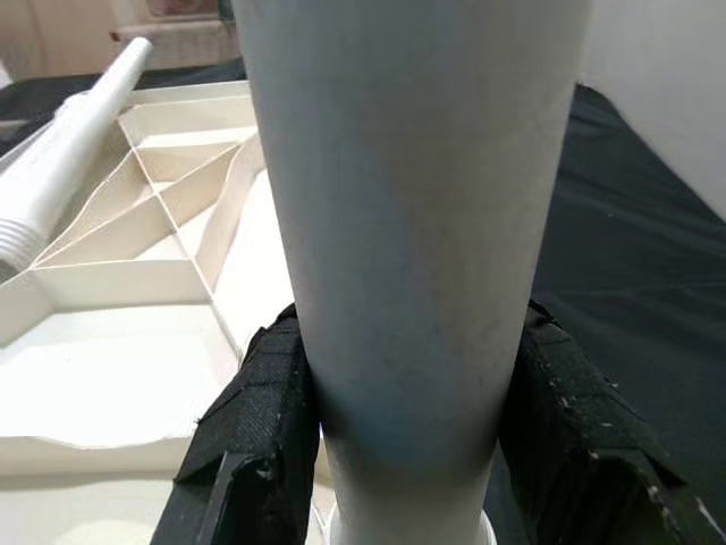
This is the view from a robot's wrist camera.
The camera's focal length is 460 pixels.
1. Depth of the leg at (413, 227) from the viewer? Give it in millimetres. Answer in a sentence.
From the lens, the leg at (413, 227) is about 51 millimetres away.
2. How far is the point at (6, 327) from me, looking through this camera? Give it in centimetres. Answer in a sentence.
From where the picture was taken, the point at (6, 327) is about 29.6 centimetres away.
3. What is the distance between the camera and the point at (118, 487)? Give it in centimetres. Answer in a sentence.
Along the camera's viewing axis, the point at (118, 487) is 21.8 centimetres out.
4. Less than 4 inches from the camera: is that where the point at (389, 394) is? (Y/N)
Y.
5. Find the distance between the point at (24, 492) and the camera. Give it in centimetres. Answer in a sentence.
Along the camera's viewing axis, the point at (24, 492) is 22.2 centimetres out.
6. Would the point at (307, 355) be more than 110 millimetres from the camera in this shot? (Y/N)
N.
